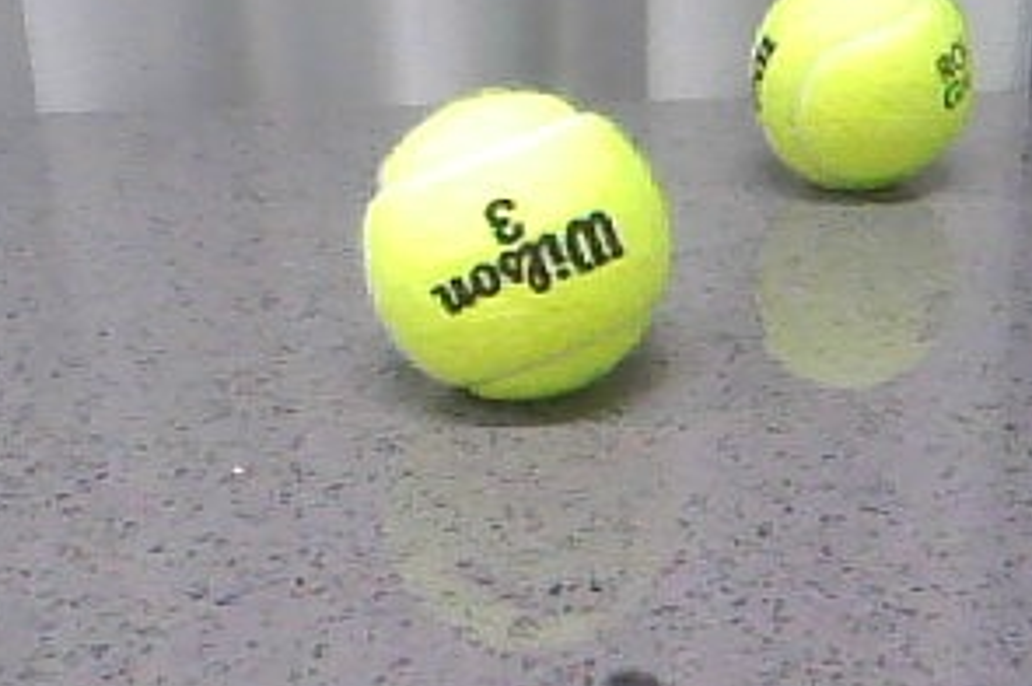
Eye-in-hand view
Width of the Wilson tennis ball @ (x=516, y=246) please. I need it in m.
0.067 m.
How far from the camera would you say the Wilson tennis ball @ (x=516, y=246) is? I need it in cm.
36.0 cm.
